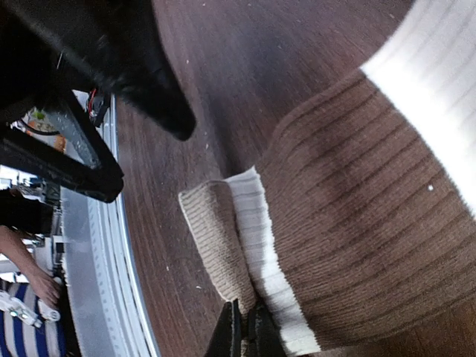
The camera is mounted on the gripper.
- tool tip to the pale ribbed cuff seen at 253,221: 4 centimeters
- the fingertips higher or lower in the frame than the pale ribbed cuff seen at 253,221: lower
